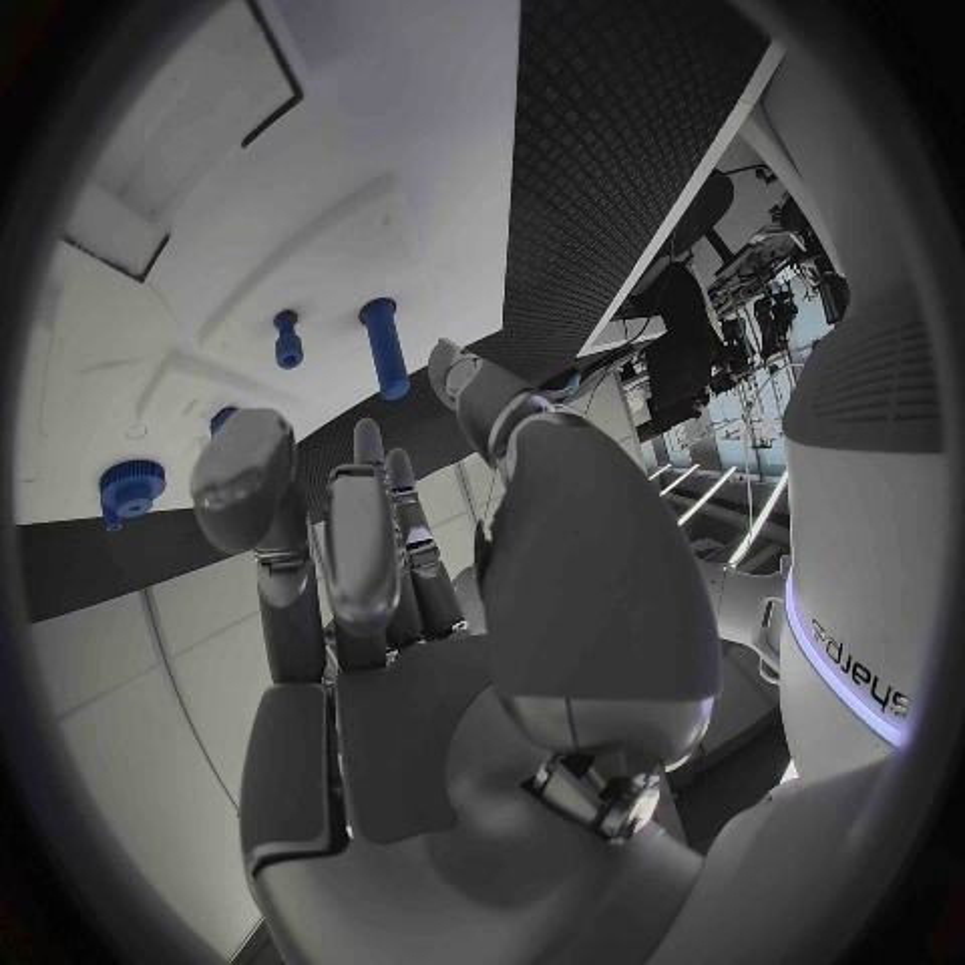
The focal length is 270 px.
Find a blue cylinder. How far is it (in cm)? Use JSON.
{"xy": [376, 316], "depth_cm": 12.9}
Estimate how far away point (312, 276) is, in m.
0.09
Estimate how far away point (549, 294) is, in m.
0.22
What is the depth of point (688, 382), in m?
1.00
